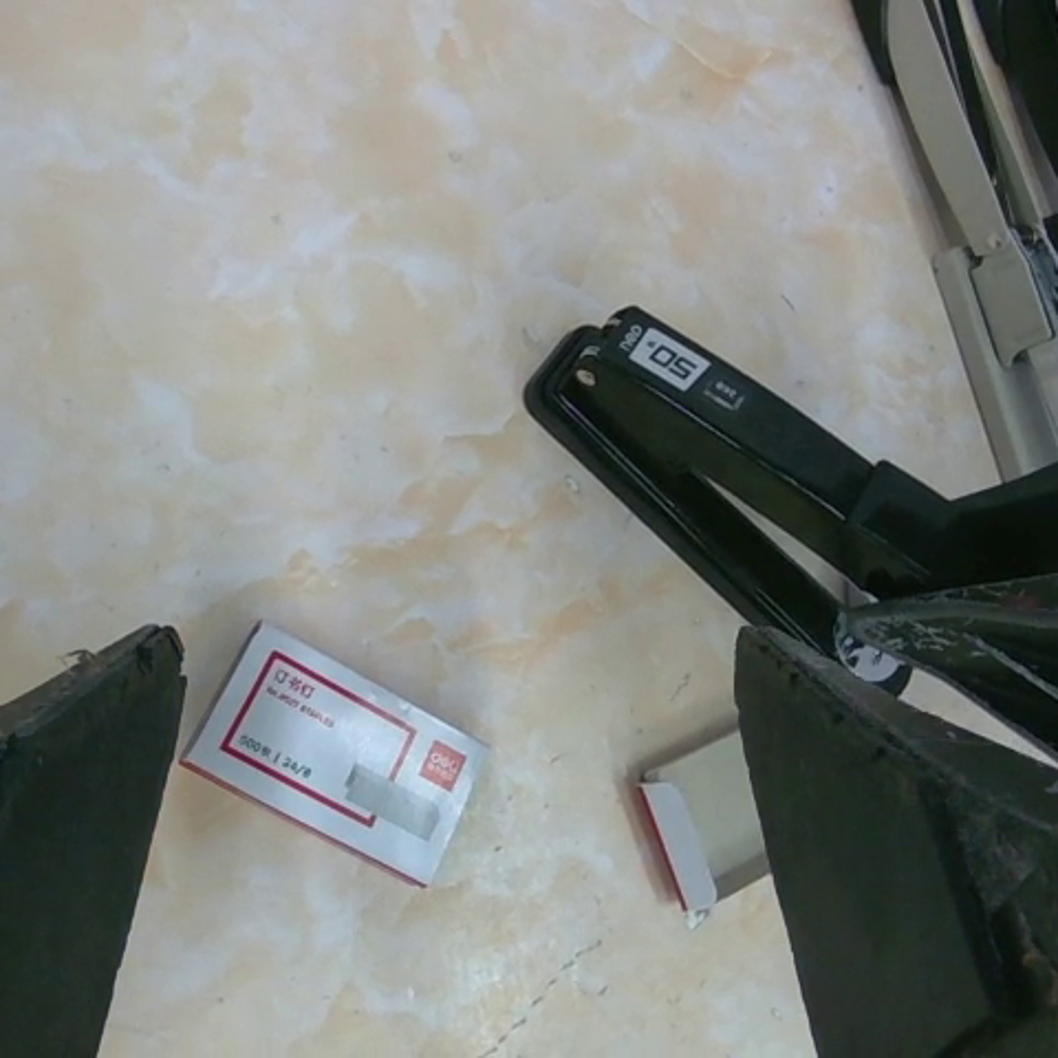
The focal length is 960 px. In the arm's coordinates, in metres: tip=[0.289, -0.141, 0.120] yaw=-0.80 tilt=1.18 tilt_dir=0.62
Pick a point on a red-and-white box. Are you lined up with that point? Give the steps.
Red-and-white box: pixel (314, 743)
Going straight down, the gripper lands at: (326, 709)
Offset right in the image ≈ -0.002 m
Offset up in the image ≈ -0.008 m
Image right, in the arm's axes = (cos(yaw), sin(yaw)) = (cos(-0.80), sin(-0.80)) = (0.697, -0.717)
Image up, in the arm's axes = (-sin(yaw), cos(yaw)) = (0.717, 0.697)
Move = offset right * image right + offset up * image up = -0.002 * (0.697, -0.717) + (-0.008) * (0.717, 0.697) = (-0.007, -0.004) m
Target = tip + move = (0.289, -0.141) + (-0.007, -0.004) = (0.282, -0.145) m
Length of the move = sqrt((-0.007)^2 + (-0.004)^2) = 0.008 m
Lined up (within 0.02 m)? 0.008 < 0.02, so yes
